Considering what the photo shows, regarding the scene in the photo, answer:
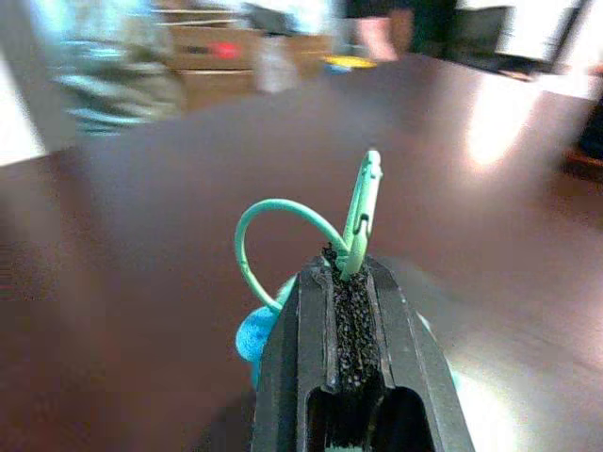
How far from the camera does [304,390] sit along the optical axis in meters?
0.064

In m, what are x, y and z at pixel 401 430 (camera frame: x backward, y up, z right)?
(-0.067, -0.036, 0.018)

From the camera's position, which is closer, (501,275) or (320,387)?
(320,387)

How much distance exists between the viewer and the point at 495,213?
1.069 feet

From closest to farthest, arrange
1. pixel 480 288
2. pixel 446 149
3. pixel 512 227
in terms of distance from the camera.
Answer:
pixel 480 288 < pixel 512 227 < pixel 446 149

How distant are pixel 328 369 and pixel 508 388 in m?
0.174

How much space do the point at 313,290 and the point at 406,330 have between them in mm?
21

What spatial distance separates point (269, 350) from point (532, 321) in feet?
0.721

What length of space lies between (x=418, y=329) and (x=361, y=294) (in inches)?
0.54

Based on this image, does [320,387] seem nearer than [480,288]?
Yes

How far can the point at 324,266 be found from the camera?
0.299ft

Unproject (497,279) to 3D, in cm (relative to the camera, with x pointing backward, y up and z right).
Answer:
(-26.0, -3.6, 13.5)

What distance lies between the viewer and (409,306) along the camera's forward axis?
83mm

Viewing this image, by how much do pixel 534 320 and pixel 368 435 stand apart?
0.690 feet

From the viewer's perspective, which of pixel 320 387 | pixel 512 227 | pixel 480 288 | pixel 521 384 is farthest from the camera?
pixel 512 227

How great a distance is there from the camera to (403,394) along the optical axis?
0.066 metres

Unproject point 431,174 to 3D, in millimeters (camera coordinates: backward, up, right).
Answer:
(-376, 50, 130)

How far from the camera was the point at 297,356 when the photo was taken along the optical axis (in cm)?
7.1

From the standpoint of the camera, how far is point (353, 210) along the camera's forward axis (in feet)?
0.323

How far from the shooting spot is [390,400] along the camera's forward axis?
0.067m

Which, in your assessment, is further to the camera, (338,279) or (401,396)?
(338,279)

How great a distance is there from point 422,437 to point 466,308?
0.193 metres

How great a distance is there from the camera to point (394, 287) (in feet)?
0.282
